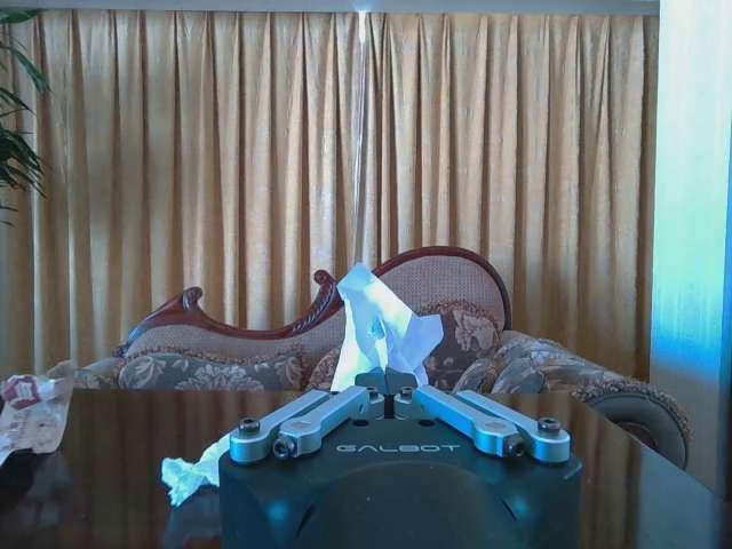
Tell me how far into the scene the surface at <714, 265> sits, measured from the camera. I need it in metres. Digits only. 1.70
the depth at the surface at <642, 103>? I need it in metres. Digits only. 2.44
Along the viewing direction, how far away is the surface at <39, 328>? I need it in metres. Digits only. 2.43
In three-dimensional space, how far apart are the surface at <714, 265> and the surface at <642, 103>? I need it in metres. Digits only. 1.19
I want to know how far the surface at <39, 328> is from the surface at <281, 209>. I need it in metres. Digits only. 1.48
